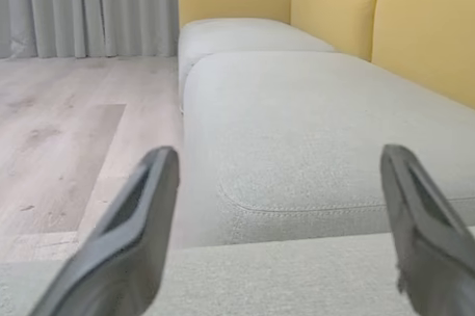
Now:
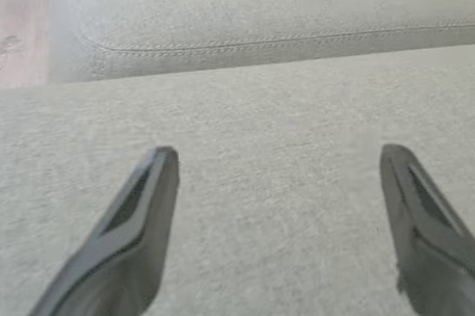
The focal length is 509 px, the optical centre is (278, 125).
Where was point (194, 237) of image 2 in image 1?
out of view
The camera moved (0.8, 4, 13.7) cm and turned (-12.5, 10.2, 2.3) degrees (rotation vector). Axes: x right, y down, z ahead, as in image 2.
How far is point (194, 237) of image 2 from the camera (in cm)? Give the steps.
Same point in image 1: out of view, so can't triangulate
Depth by eye: about 16.3 cm
